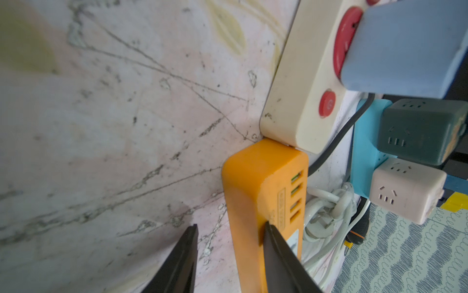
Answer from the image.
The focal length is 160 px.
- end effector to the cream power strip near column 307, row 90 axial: 0.033 meters
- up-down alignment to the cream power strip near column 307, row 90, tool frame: 0.070 meters up
